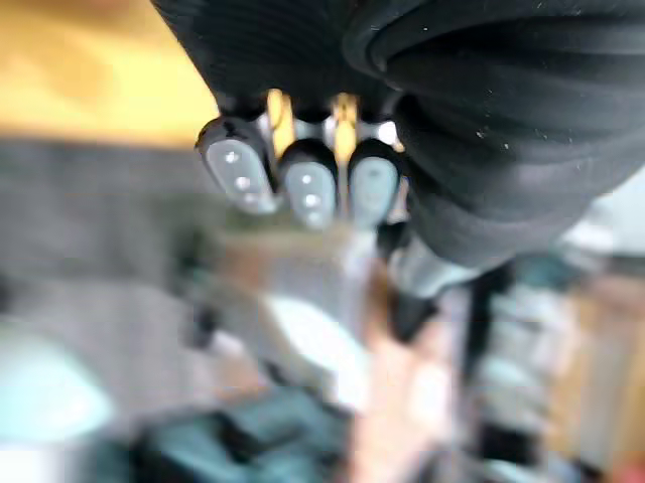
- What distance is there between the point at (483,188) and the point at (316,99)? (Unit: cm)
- I get 5.1 cm.
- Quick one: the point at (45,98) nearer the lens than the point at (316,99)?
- No
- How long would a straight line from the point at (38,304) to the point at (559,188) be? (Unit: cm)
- 80.5 cm or so.
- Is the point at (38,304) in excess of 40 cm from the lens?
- Yes
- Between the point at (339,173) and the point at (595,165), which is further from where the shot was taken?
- Farther: the point at (339,173)
